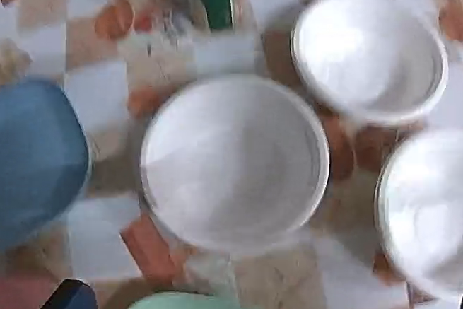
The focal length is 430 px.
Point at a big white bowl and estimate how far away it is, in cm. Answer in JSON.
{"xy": [235, 164], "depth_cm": 34.1}
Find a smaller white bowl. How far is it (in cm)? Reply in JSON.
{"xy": [364, 52], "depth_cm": 38.8}
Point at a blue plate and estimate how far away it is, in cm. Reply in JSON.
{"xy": [14, 160], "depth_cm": 33.4}
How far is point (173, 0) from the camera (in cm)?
40.4
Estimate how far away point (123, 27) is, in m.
0.390
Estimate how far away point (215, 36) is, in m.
0.389
